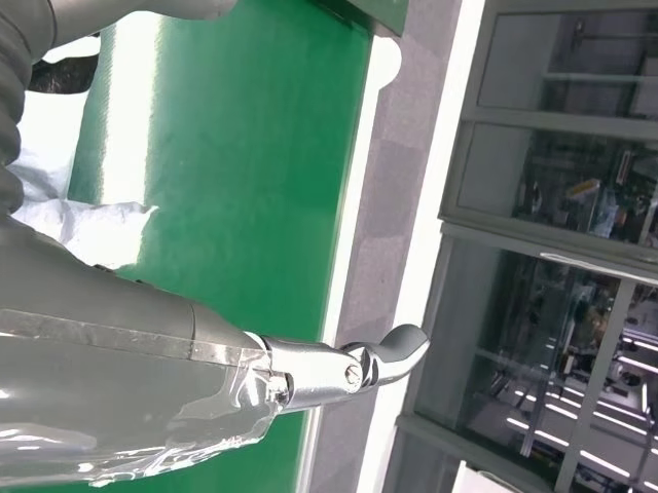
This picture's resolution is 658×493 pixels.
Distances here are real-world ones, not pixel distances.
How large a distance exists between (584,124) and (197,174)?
3053 mm

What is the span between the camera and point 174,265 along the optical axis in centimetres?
56.5

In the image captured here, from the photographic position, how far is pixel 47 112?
29.6 centimetres

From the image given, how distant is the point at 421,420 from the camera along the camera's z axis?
373.0cm

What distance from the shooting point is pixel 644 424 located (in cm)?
284.1

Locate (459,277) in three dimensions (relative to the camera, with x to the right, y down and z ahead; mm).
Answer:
(969, 234, 3457)

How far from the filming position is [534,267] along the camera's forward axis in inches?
124.09

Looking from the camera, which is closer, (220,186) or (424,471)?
(220,186)

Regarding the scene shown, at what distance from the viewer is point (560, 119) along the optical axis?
301.5 centimetres

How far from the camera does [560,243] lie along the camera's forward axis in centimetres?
298.2

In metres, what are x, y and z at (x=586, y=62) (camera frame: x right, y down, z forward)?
(1.635, -1.173, 2.934)

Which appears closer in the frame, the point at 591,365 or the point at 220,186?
the point at 220,186

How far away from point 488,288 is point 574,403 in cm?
92.0

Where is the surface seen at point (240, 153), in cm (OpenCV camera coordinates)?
(-11.8, -12.3, 60.6)

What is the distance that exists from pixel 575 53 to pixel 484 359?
7.126 feet

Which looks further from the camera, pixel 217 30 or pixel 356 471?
pixel 356 471

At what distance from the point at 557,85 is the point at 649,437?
2.283m

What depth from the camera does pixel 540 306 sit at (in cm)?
315.3

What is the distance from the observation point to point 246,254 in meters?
0.666

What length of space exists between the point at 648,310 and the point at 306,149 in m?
2.872

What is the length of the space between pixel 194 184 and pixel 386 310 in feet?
9.278
